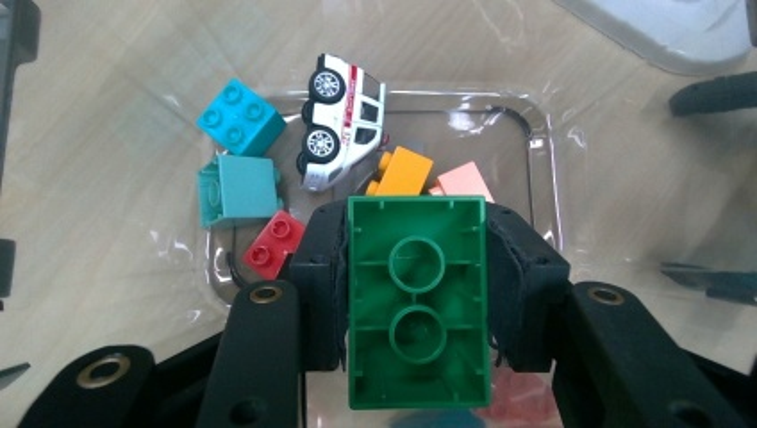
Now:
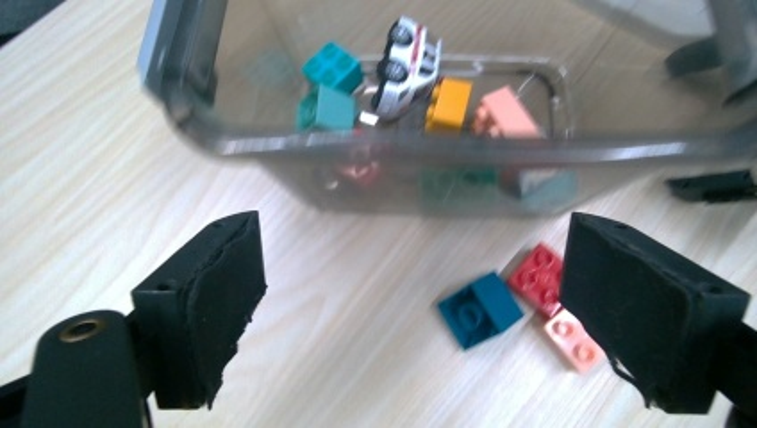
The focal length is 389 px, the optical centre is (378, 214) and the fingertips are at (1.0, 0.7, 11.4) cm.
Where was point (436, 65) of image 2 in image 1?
[380, 120]
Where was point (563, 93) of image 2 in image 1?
[544, 139]
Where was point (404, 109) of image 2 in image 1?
[339, 181]
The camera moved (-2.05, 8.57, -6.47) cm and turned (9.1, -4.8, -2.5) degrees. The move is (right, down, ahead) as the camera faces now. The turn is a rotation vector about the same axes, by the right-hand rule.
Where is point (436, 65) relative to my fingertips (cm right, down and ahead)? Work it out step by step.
In image 1: (380, 120)
Lens distortion: small
Corrected for the turn = (380, 120) rotated by (-9.1, 4.8, 2.5) degrees = (415, 184)
Disparity in y = 184 - 65 = 119 px
Pixels from centre = 184 - 214 = -30 px
Depth = (focal length * move down - pixels from centre * move ahead) / disparity = (389 * 8.57 - (-30) * (-6.47)) / 119 = (3333.73 - 194.1) / 119 = 3139.63 / 119 = 26.4 cm
Right of the camera = (x - centre x) * depth / focal length = (436 - 378) * 26.4 / 389 = 3.9 cm
Down from the camera = (y - centre y) * depth / focal length = (65 - 214) * 26.4 / 389 = -10.1 cm
From the fingertips = (right, down, depth) - fingertips = (3.9, -10.1, 26.4) - (1.0, 0.7, 11.4) = (2.9, -10.8, 15.0) cm
Is that point where the fingertips would close? no
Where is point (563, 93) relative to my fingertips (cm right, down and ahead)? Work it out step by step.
In image 1: (544, 139)
Lens distortion: small
Corrected for the turn = (544, 139) rotated by (-9.1, 4.8, 2.5) degrees = (583, 208)
Disparity in y = 208 - 93 = 115 px
Pixels from centre = 208 - 214 = -6 px
Depth = (focal length * move down - pixels from centre * move ahead) / disparity = (389 * 8.57 - (-6) * (-6.47)) / 115 = (3333.73 - 38.82) / 115 = 3294.91 / 115 = 28.7 cm
Right of the camera = (x - centre x) * depth / focal length = (563 - 378) * 28.7 / 389 = 13.6 cm
Down from the camera = (y - centre y) * depth / focal length = (93 - 214) * 28.7 / 389 = -8.9 cm
From the fingertips = (right, down, depth) - fingertips = (13.6, -8.9, 28.7) - (1.0, 0.7, 11.4) = (12.6, -9.6, 17.3) cm
Is that point where the fingertips would close? no
